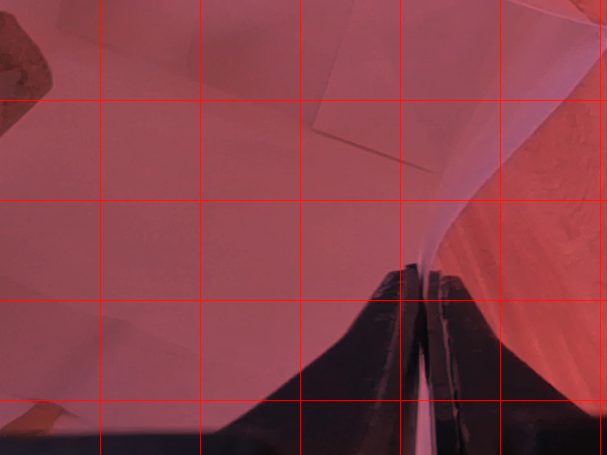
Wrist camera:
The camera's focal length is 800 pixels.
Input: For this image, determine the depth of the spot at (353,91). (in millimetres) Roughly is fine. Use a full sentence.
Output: The picture puts the spot at (353,91) at a depth of 376 mm.
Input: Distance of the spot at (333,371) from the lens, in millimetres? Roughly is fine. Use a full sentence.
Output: In camera coordinates, the spot at (333,371) has a depth of 97 mm.
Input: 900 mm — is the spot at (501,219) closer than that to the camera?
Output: yes
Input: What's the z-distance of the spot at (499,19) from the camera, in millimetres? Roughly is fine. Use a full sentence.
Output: The spot at (499,19) has a depth from the camera of 364 mm.
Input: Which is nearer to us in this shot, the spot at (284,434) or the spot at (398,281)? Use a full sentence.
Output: Out of the spot at (284,434) and the spot at (398,281), closest to the camera is the spot at (284,434).
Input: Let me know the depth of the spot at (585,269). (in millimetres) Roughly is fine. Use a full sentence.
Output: The distance from the camera to the spot at (585,269) is 400 mm.
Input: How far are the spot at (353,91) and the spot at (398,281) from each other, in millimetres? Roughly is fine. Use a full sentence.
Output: A string stretched from the spot at (353,91) to the spot at (398,281) would measure 251 mm.
